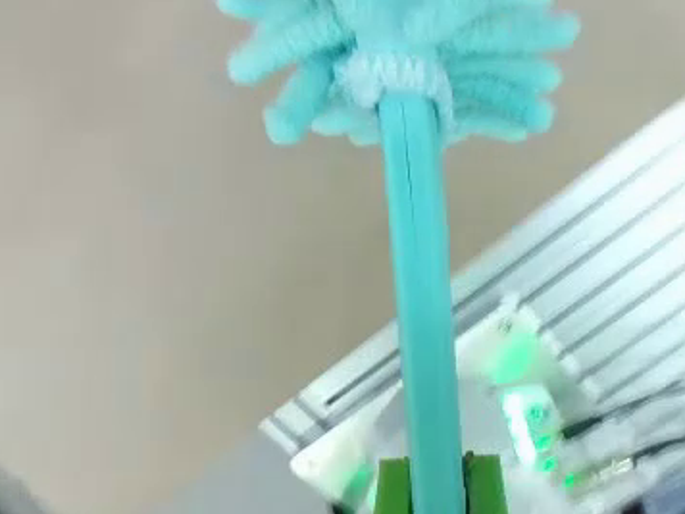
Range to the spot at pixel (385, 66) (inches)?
4 in
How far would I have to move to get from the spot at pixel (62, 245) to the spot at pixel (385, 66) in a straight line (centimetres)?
32 cm
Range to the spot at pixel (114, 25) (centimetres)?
33 cm
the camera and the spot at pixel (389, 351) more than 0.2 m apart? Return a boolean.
true
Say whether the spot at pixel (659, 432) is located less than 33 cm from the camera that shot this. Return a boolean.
false
